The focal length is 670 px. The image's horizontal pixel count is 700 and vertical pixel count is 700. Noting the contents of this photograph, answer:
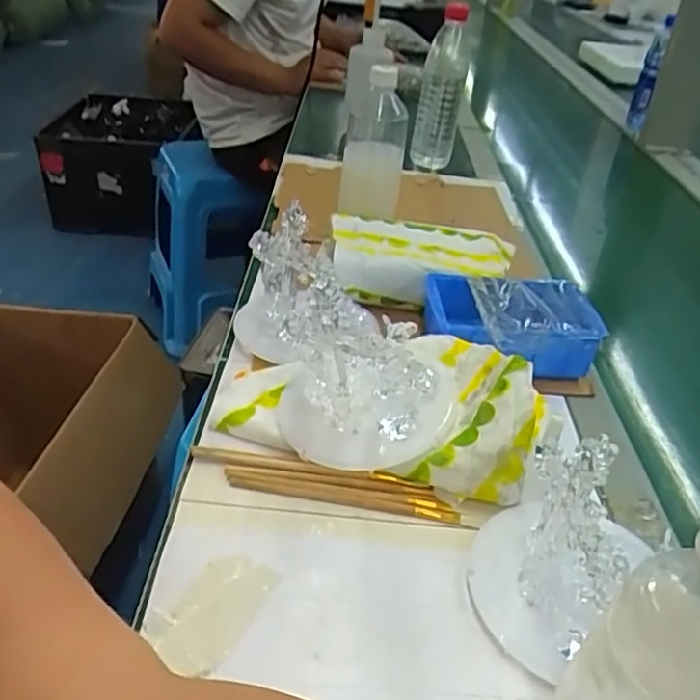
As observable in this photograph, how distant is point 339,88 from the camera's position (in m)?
1.45

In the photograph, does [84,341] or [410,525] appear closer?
[410,525]

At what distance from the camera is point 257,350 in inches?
23.29

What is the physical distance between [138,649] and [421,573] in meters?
0.21

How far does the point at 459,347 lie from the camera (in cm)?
52.8

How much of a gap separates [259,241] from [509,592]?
33.1 cm

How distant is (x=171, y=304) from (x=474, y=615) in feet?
5.54

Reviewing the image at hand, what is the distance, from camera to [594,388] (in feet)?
1.89

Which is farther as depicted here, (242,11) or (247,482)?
(242,11)

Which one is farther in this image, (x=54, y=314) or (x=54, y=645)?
(x=54, y=314)

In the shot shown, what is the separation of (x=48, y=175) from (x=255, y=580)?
8.073 ft

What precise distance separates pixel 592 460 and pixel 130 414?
1.05 metres

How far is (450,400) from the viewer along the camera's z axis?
485mm

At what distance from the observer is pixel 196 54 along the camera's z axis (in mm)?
1586

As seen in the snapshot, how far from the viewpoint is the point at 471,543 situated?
1.411 ft

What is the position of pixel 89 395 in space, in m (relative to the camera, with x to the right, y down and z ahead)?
(-0.483, 0.085, 1.238)

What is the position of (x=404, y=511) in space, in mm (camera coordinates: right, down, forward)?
(37, 109, 450)

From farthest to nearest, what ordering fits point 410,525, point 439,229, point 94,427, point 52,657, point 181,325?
point 181,325 → point 94,427 → point 439,229 → point 410,525 → point 52,657

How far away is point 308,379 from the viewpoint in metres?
0.52

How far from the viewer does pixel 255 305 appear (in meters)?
0.64

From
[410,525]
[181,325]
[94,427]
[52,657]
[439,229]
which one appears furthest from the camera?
[181,325]

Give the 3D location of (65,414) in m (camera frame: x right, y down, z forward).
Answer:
(-0.534, 0.120, 1.254)

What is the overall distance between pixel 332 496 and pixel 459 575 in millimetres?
99
